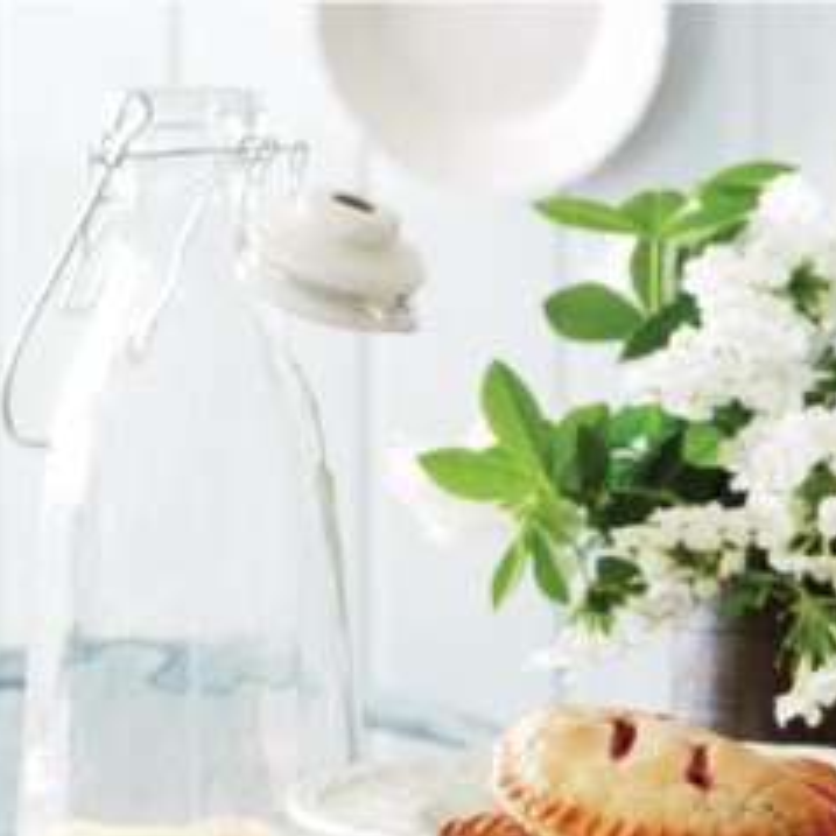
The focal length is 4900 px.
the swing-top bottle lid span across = 0.05 m
